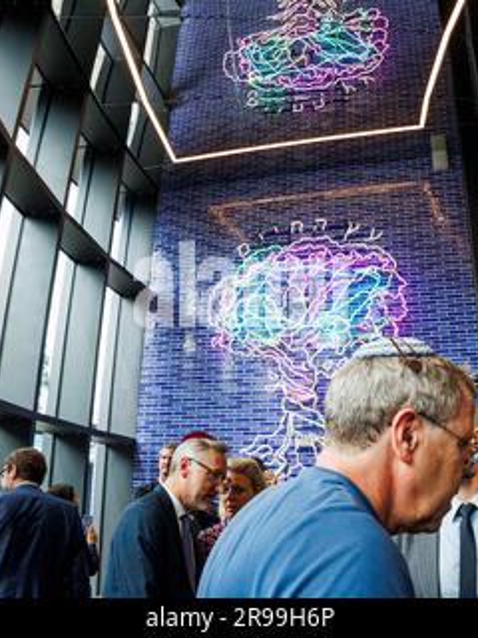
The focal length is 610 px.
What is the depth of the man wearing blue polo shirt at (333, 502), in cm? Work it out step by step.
Opposite edges: (418, 340), (235, 598)
True span ≈ 31.1 cm
Span in pixels = √((418 - 235)² + (598 - 340)²) = 316 px
Distance = focal length · true span / span in pixels = 610 · 31.1 / 316 = 60.0 cm
